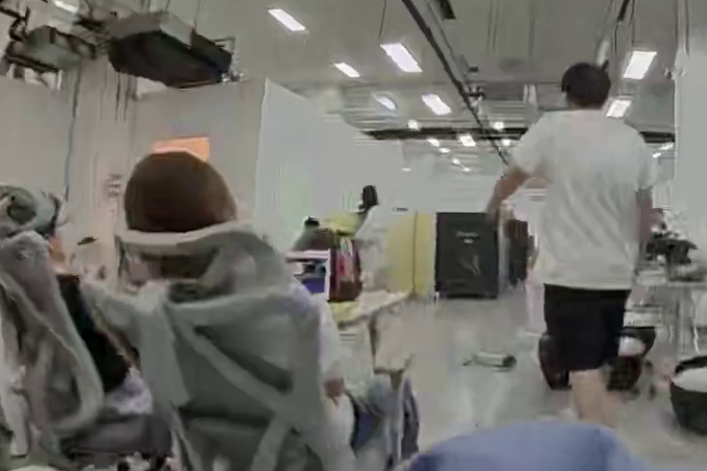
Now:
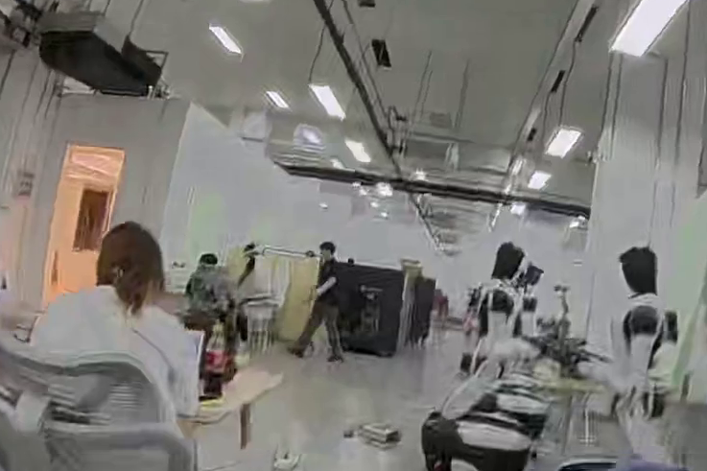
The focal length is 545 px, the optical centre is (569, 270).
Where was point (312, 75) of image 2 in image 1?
[381, 36]
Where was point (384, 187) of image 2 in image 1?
[466, 138]
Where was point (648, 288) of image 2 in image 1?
out of view
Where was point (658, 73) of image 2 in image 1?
out of view
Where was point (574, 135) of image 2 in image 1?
[648, 56]
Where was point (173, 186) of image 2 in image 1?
[260, 166]
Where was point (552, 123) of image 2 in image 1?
[624, 49]
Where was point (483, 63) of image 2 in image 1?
[547, 0]
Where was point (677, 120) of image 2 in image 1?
out of view
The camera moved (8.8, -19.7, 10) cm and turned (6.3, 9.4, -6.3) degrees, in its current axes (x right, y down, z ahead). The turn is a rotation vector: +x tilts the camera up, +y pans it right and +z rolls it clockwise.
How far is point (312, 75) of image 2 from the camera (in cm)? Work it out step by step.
In image 1: (381, 36)
Lens distortion: too large to triangulate
Depth by eye ≈ 661.9 cm
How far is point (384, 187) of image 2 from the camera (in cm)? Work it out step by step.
In image 1: (466, 138)
Lens distortion: too large to triangulate
Depth by eye ≈ 755.1 cm
